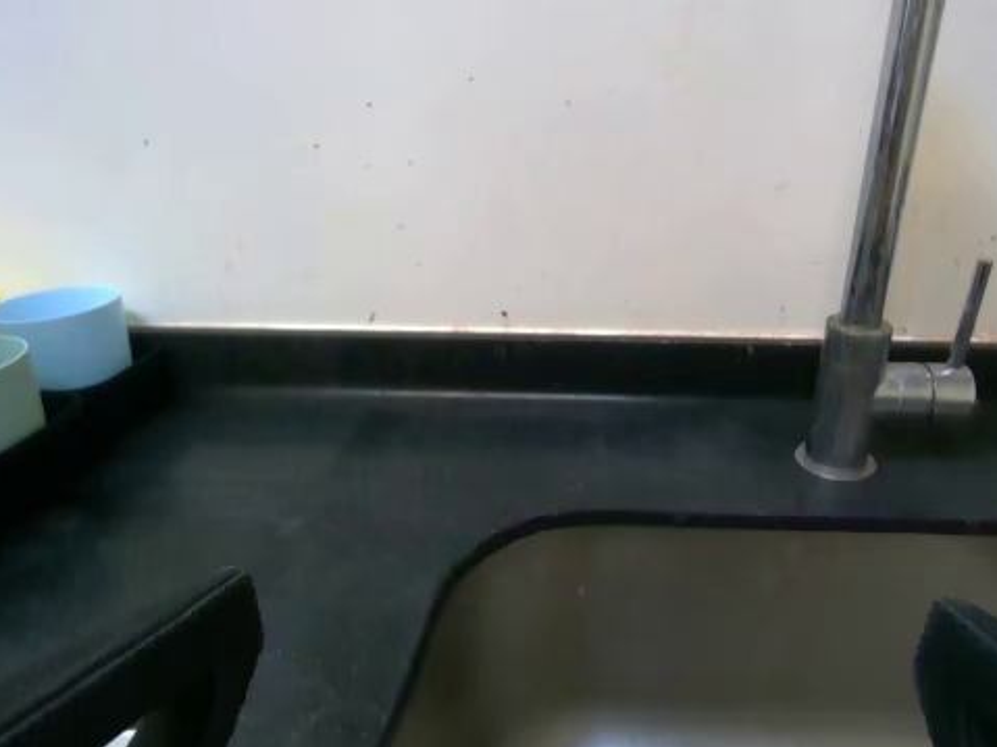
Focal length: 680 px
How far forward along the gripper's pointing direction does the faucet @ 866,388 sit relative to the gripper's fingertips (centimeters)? around 28.0 centimeters
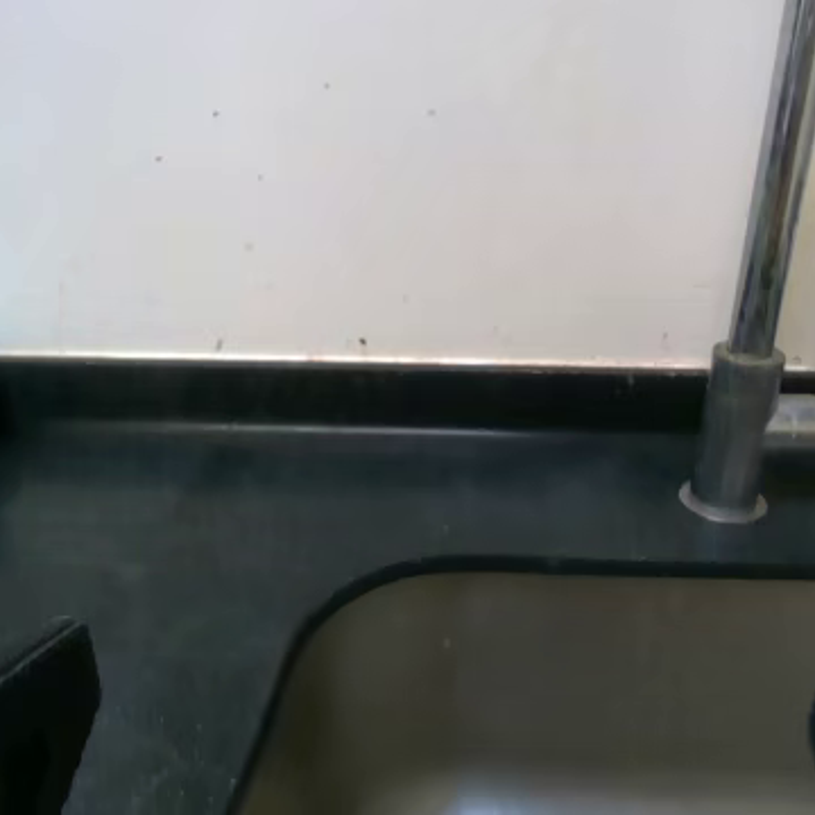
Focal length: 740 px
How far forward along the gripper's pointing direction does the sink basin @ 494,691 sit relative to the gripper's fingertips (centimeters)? around 20.3 centimeters
